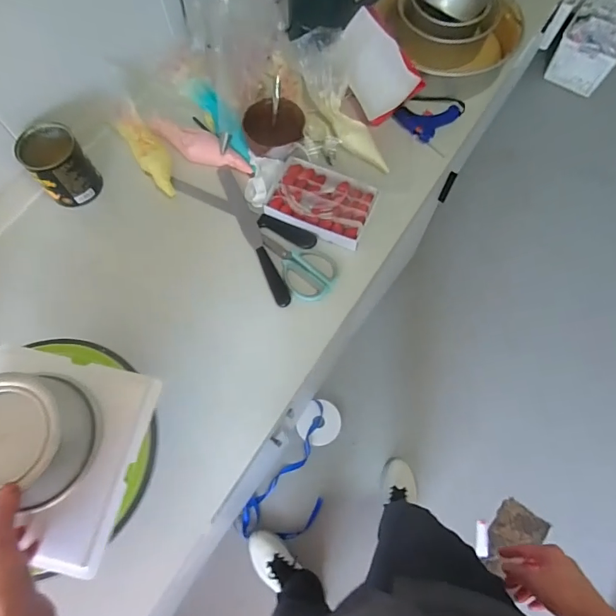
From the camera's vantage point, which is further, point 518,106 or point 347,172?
point 518,106

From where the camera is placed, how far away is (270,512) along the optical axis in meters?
1.538

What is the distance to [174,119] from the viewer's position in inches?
35.03

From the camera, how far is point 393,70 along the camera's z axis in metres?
0.835

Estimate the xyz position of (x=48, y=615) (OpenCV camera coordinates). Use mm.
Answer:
(-234, 278, 390)

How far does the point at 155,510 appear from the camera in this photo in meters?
0.595

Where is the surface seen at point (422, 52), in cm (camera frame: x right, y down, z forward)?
(25.3, -56.4, 95.2)

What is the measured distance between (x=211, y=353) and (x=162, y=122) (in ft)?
1.626

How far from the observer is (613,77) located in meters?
1.873

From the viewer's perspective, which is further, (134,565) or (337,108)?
(337,108)

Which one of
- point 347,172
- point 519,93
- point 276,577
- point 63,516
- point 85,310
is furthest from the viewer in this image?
point 519,93

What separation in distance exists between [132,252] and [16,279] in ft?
0.620

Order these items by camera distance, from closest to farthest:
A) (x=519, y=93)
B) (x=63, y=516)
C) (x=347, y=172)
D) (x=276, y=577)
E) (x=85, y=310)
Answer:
(x=63, y=516) < (x=85, y=310) < (x=347, y=172) < (x=276, y=577) < (x=519, y=93)

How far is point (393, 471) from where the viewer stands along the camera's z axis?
1357 mm

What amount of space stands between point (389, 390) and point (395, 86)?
3.589ft

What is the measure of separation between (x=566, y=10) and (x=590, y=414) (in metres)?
1.568

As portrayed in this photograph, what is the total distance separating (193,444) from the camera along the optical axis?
25.69 inches

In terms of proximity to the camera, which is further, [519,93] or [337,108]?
[519,93]

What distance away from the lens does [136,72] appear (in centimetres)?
89.7

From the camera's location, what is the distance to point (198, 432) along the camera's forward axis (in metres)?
0.662

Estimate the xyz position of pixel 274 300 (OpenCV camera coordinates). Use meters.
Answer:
(-0.058, -0.013, 0.754)

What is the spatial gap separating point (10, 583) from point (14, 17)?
0.881 metres

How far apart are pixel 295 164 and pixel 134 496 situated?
2.004 ft
